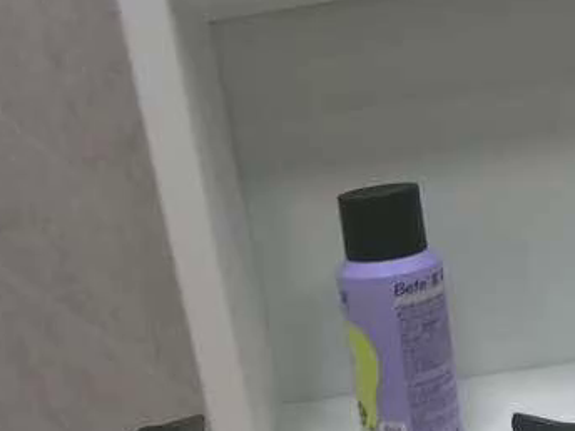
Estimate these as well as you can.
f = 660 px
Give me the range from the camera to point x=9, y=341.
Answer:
That's 37.8 cm.
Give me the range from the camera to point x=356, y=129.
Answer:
That's 34.5 cm.
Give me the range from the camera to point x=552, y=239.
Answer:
That's 34.6 cm.
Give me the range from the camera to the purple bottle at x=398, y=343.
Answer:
That's 26.0 cm.
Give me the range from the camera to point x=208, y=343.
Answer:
That's 26.0 cm.
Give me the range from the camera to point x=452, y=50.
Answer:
That's 33.6 cm.
